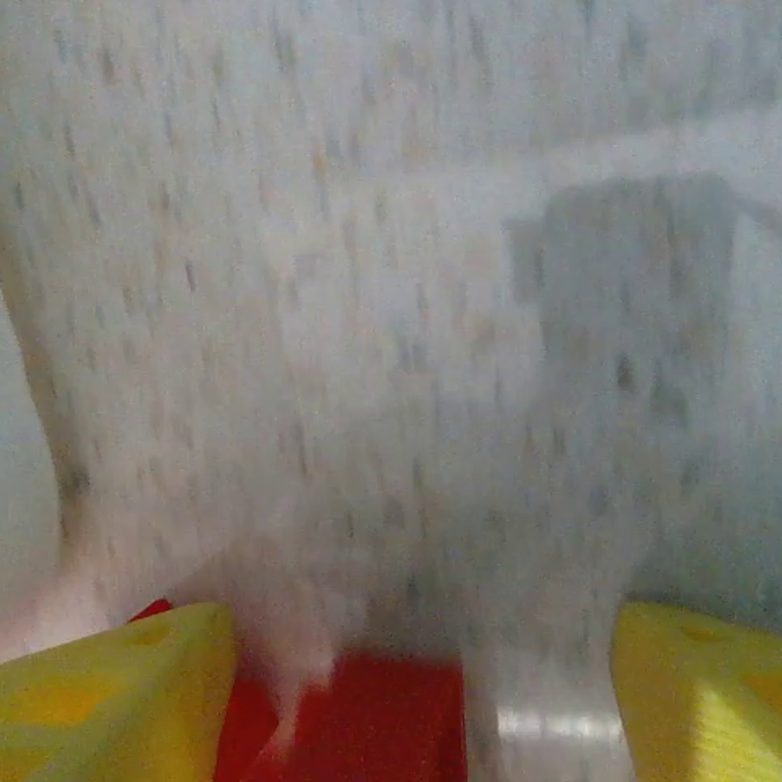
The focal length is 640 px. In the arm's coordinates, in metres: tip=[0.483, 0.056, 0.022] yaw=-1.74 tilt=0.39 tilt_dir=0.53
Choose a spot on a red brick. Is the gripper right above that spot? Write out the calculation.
Red brick: at (377, 717)
Spot straight below the gripper: (434, 606)
Error right in the picture ~ -0.005 m
Error up in the picture ~ -0.010 m
Picture right, in the arm's axes = (cos(yaw), sin(yaw)) = (cos(-1.74), sin(-1.74)) = (-0.168, -0.986)
Picture up, in the arm's axes = (-sin(yaw), cos(yaw)) = (0.986, -0.168)
Move = error right * picture right + error up * picture up = -0.005 * (-0.168, -0.986) + (-0.010) * (0.986, -0.168) = (-0.009, 0.007) m
Target = tip + move = (0.483, 0.056) + (-0.009, 0.007) = (0.474, 0.063) m
Length of the move = sqrt((-0.009)**2 + 0.007**2) = 0.011 m
Lined up (within 0.02 m)? 0.011 < 0.02, so yes
